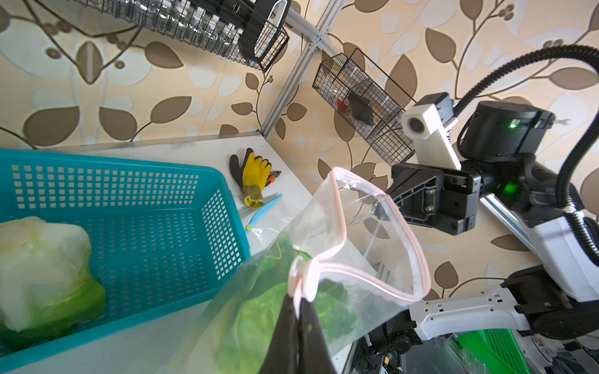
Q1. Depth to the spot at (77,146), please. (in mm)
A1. 454 mm

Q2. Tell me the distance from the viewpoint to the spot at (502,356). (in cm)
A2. 79.5 cm

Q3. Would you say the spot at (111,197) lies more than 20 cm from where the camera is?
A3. yes

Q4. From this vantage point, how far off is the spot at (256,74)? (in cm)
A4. 69.7 cm

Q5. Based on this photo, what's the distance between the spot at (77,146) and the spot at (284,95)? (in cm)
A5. 64.7 cm

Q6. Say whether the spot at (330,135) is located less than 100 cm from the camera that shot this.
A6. yes

